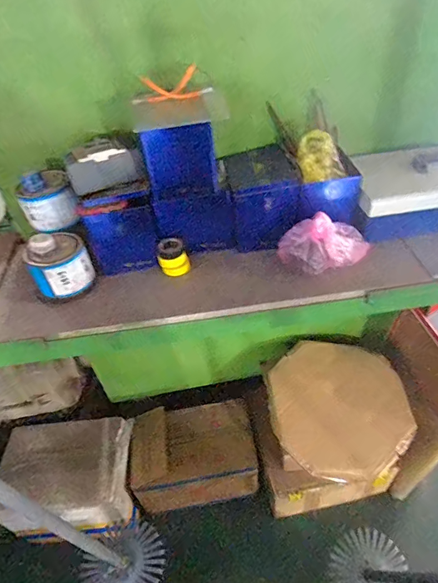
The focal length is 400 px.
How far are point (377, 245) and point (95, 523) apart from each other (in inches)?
42.71

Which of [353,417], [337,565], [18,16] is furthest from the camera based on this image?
[353,417]

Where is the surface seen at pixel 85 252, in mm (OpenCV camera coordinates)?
(-256, -73, 792)

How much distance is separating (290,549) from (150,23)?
1207 millimetres

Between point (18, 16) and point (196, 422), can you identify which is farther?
point (196, 422)

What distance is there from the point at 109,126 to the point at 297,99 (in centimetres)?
38.4

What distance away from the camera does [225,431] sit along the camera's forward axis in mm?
1348

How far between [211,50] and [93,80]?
0.746 feet

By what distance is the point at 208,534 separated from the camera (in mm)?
1014

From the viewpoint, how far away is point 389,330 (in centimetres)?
123.4

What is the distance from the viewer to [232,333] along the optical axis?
1.323 metres

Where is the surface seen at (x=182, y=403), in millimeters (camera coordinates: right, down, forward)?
(-128, 394, 1368)

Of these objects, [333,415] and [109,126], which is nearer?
[109,126]

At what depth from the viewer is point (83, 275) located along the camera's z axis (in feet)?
2.581

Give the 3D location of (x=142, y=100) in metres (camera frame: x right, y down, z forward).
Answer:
(-0.130, -0.327, 0.724)

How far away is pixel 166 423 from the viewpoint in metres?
1.359

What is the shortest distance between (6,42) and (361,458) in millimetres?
1218

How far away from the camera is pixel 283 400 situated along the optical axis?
3.705 feet

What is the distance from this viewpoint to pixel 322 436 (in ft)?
3.571

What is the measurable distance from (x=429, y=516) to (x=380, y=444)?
60.5 cm

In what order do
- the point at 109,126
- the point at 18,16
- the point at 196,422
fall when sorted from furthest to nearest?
the point at 196,422, the point at 109,126, the point at 18,16

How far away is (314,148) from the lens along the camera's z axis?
0.816 metres

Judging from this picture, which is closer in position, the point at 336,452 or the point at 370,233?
the point at 370,233
